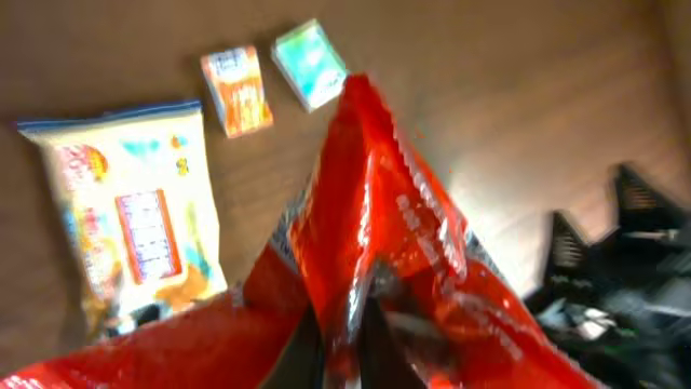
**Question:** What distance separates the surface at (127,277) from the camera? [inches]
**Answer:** 12.4 in

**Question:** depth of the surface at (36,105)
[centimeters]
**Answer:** 31.6 cm

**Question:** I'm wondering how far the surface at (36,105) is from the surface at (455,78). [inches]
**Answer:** 18.9 in

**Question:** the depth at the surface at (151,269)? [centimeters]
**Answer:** 32.3 cm

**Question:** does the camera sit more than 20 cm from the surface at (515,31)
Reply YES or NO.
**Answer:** YES

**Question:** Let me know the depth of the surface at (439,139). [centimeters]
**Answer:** 48.6 cm

